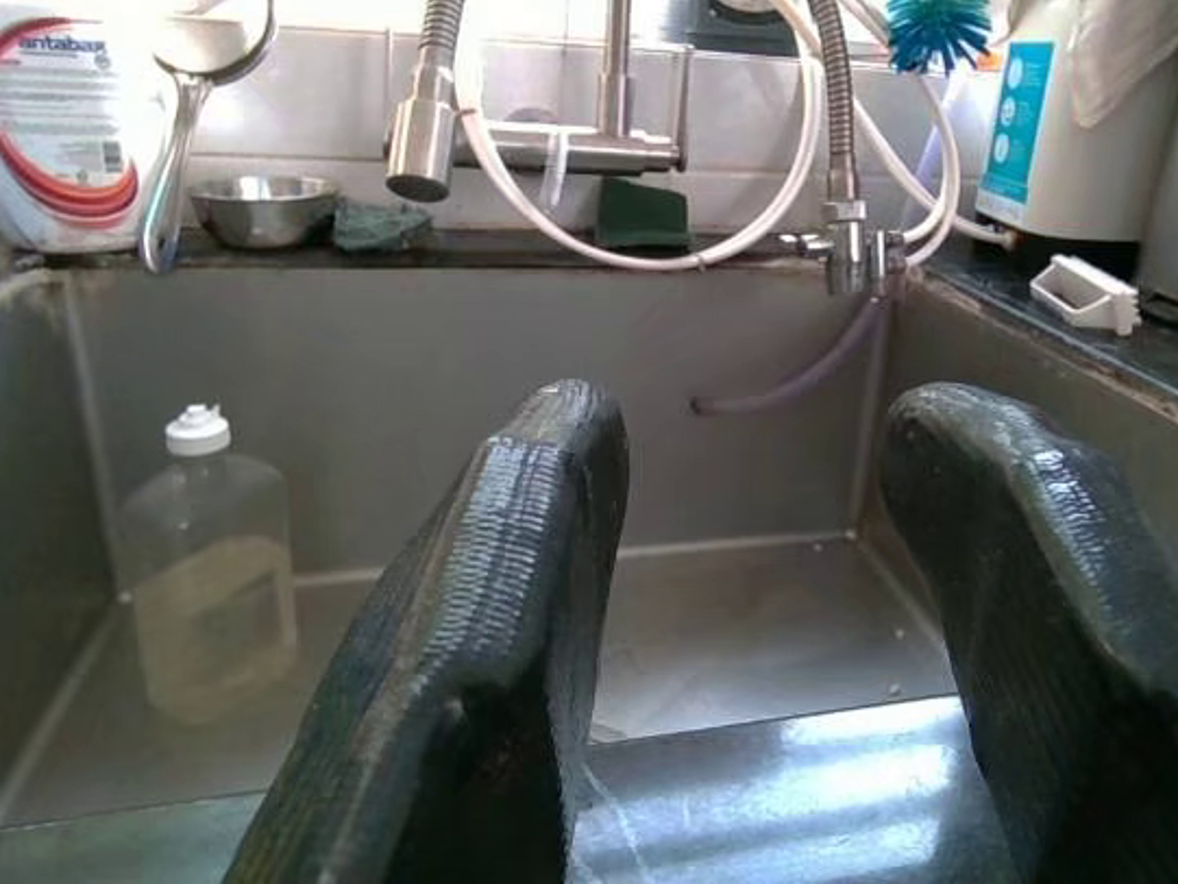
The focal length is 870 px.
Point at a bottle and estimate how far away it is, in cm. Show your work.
Pixel: (207, 556)
Edge pixels: (192, 406), (215, 716)
Span in pixels = √((215 − 192)² + (716 − 406)²) = 311 px
True span ≈ 17.1 cm
Depth = focal length × true span ÷ span in pixels = 870 × 17.1 ÷ 311 = 47.8 cm
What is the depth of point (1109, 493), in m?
0.069
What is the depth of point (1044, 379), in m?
0.465
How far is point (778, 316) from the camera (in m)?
0.609
